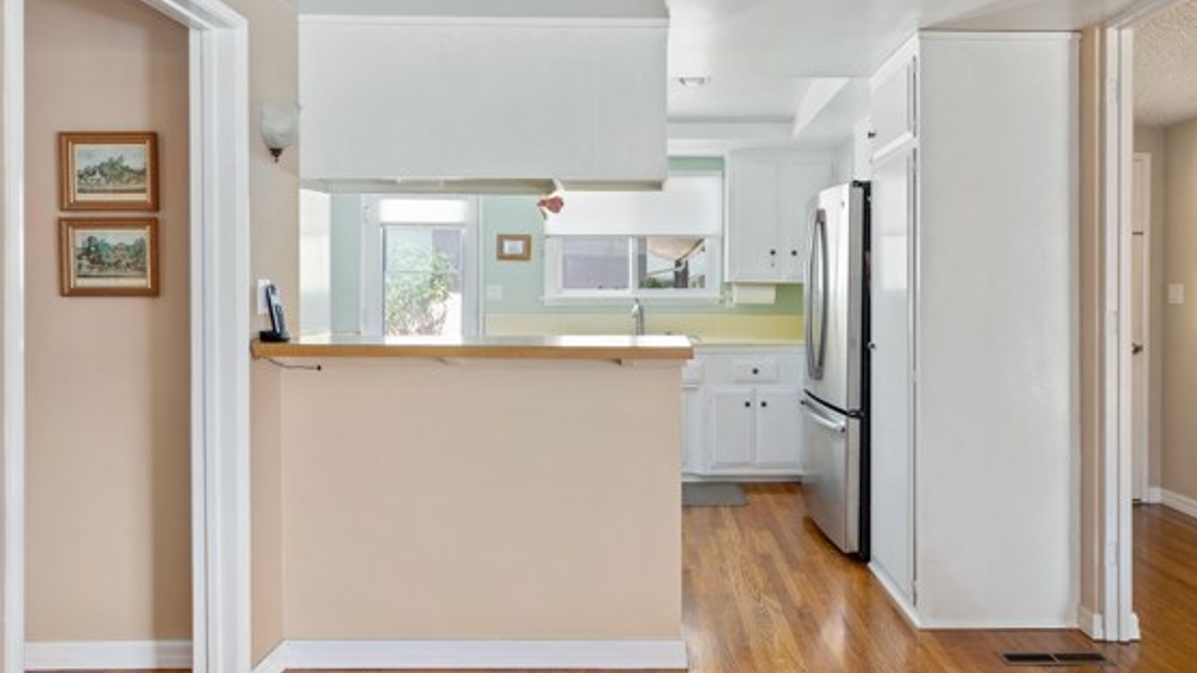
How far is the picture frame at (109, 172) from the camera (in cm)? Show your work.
Edge pixels: (59, 172), (158, 172)
Actual size: about 31.7 cm
Size in pixels = 158 - 59 = 99 px
Focal length: about 800 px
Distance from the camera = focal length * actual size / size in pixels = 800 * 31.7 / 99 = 256.2 cm
